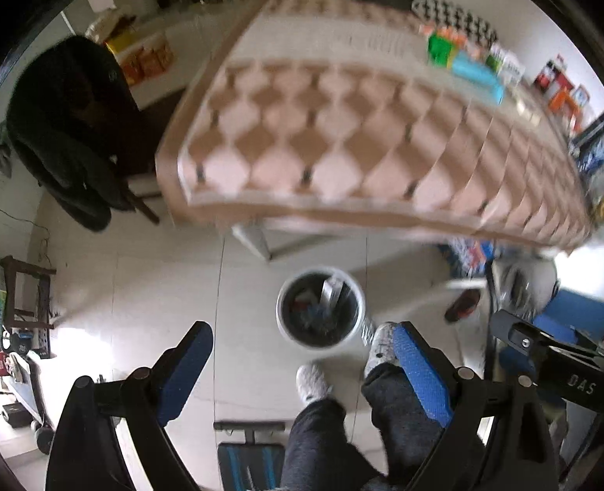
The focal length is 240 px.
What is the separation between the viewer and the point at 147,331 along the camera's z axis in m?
0.905

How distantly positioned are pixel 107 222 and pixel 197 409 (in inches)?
34.87

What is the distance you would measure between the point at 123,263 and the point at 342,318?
111.3cm

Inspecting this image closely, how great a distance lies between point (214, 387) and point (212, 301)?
388 mm

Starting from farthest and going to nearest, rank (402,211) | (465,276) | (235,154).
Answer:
(465,276) > (402,211) > (235,154)

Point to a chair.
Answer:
(66, 120)

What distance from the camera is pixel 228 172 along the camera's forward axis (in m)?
0.248

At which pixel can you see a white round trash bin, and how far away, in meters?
(357,303), 0.674 meters

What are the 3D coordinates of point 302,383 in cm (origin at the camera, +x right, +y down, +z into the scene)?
(0.1, 52.6, 80.1)

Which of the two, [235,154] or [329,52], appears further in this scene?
[329,52]

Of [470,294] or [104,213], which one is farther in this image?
[470,294]

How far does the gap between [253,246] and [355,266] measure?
459 millimetres

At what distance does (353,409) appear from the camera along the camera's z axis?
0.827 m

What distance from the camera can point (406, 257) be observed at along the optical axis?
39.55 inches

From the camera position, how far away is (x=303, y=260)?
1.002 m

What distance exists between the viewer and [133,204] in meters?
0.796

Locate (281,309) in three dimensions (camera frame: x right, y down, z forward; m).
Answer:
(-0.061, 0.190, 0.688)

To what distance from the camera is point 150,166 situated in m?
0.620

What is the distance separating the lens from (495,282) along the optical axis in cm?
51.3
